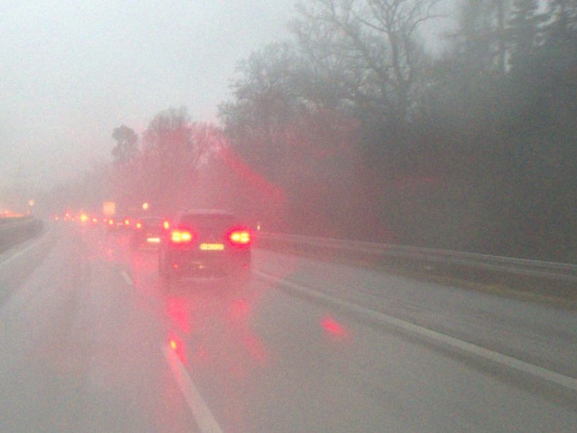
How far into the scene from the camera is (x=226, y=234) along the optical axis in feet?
76.9

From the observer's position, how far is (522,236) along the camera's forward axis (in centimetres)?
3550

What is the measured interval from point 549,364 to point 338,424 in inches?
201

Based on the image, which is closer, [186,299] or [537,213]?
[186,299]

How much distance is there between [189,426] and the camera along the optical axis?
8.32 meters

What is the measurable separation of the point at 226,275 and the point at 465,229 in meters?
18.4

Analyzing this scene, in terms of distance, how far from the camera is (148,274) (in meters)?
23.2

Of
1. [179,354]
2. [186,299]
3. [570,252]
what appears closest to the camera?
[179,354]

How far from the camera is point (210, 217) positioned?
77.1ft

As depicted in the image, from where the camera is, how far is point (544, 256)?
3331 cm

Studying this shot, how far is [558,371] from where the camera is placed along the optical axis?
1229 centimetres

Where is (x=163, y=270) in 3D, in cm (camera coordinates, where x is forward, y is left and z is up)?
(2332, 254, -104)

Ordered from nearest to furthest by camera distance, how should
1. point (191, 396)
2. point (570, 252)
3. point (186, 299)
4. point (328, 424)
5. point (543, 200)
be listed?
1. point (328, 424)
2. point (191, 396)
3. point (186, 299)
4. point (570, 252)
5. point (543, 200)

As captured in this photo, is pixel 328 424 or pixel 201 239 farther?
pixel 201 239

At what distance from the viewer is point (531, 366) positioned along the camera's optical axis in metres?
12.5

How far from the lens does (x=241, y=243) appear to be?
23440 millimetres

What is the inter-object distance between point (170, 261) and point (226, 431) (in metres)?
15.1

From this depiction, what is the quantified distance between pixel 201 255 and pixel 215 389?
1377 centimetres

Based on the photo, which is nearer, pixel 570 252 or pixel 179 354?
pixel 179 354

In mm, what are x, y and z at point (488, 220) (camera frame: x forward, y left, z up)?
(39525, -6607, -127)

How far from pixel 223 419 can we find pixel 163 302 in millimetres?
14816

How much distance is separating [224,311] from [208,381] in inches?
509

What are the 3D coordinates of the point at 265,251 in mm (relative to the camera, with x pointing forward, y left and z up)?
(23604, 484, -671)
